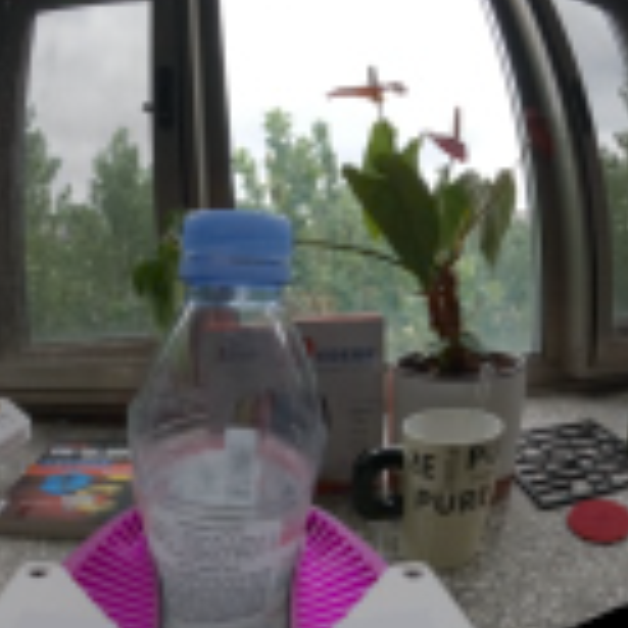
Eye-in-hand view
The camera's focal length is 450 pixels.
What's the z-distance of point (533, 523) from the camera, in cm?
Estimated at 39 cm.
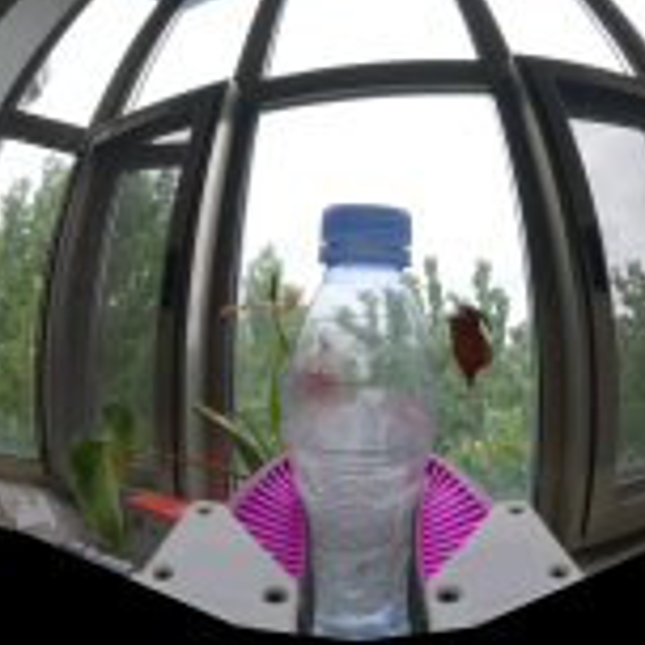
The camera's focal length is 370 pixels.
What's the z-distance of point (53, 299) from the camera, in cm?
Estimated at 85 cm.
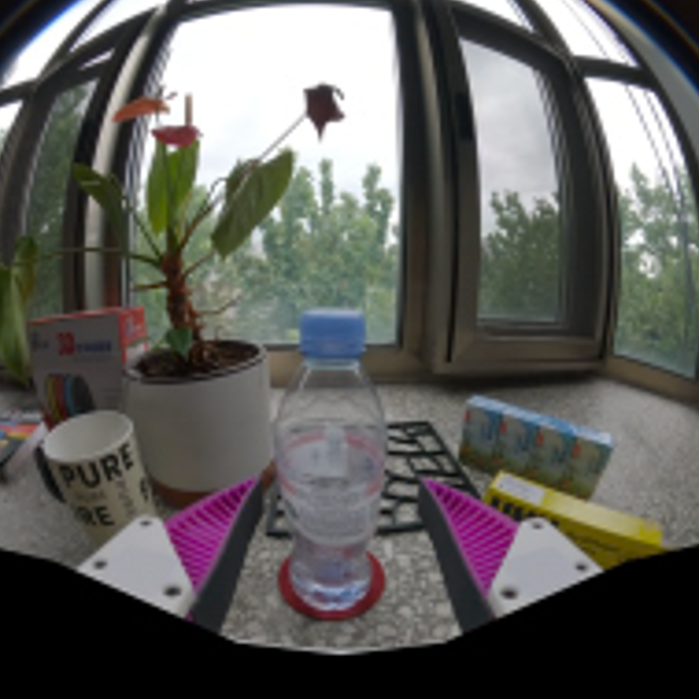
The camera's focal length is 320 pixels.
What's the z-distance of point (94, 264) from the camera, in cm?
Estimated at 51 cm.
